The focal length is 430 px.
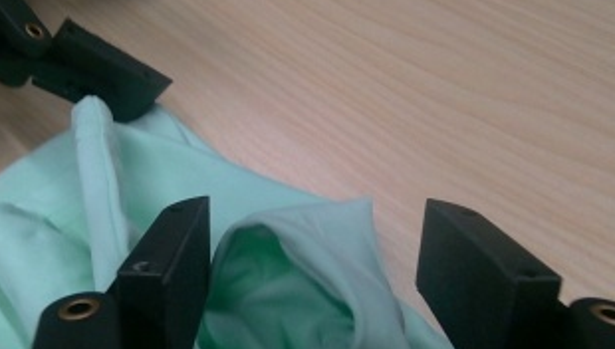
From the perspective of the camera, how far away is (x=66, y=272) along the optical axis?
10.2 cm

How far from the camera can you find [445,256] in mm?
87

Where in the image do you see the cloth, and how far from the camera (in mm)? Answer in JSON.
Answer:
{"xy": [300, 296], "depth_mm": 104}

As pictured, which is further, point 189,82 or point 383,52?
point 383,52

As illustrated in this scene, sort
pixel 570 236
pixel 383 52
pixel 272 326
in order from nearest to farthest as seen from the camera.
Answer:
pixel 272 326 < pixel 570 236 < pixel 383 52

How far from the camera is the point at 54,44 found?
0.126 metres

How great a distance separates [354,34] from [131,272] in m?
0.173

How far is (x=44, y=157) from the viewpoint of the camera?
0.464 ft

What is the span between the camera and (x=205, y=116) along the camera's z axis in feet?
0.552

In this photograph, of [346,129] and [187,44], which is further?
[187,44]

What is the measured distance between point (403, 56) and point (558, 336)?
0.156 m

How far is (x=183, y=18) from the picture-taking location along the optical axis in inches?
8.02

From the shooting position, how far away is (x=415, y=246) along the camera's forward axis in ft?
0.462

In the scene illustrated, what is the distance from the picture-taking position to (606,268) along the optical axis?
0.477 ft

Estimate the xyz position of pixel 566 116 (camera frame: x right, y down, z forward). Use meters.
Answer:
(0.106, -0.024, 0.188)

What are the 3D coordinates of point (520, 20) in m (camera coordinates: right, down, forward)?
(0.106, -0.076, 0.227)

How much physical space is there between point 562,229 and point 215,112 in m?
0.132

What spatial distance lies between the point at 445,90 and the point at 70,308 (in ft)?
0.557
